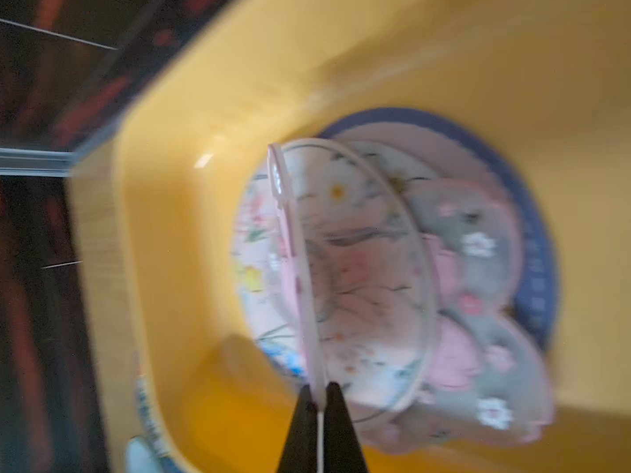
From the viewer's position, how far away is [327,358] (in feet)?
0.631

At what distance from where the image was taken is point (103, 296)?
1.599ft

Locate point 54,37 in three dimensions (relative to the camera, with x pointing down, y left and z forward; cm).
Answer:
(-16.4, 23.1, 25.6)

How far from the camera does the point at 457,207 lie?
0.146 meters

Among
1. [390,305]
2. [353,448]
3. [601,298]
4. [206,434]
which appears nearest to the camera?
[353,448]

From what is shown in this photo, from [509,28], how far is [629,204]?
3.16 inches

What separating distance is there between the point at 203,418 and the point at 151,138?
0.216m

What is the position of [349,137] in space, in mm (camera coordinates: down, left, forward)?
(-55, -20, 176)

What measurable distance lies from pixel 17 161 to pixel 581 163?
791mm

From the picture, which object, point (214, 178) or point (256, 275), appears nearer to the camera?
point (256, 275)

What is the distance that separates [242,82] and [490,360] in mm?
202

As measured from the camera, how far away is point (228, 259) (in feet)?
0.861

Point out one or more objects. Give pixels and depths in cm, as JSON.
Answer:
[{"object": "navy coaster", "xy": [537, 290], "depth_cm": 13.2}, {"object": "pink blossom coaster", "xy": [458, 358], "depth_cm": 15.2}, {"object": "white floral coaster", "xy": [363, 290], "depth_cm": 17.4}]

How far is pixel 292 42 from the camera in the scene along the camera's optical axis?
0.158m

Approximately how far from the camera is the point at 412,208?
159 millimetres

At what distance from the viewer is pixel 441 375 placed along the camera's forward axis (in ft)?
0.521

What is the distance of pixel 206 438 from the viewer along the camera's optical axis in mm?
231

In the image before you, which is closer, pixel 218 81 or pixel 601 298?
pixel 601 298
